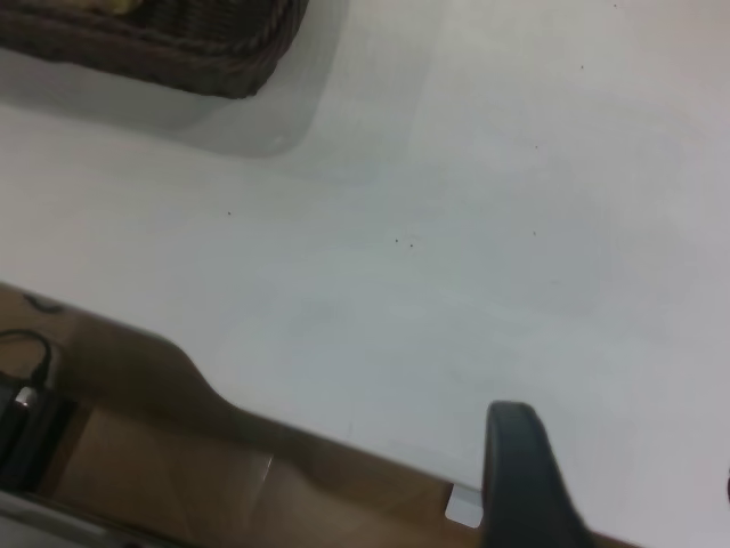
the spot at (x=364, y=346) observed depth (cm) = 41.5
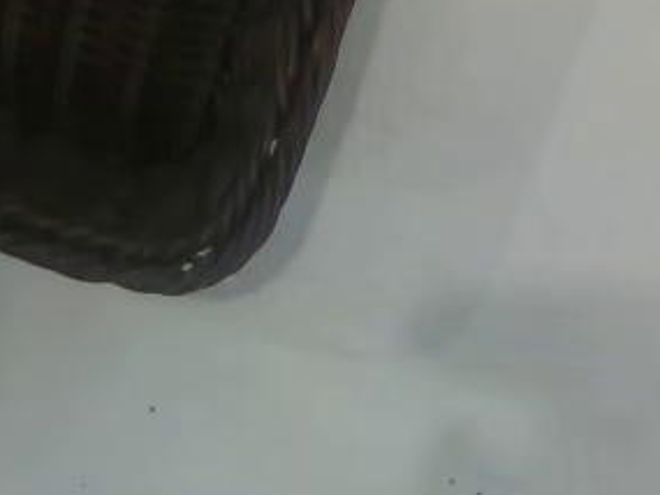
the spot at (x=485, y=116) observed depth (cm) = 49.0
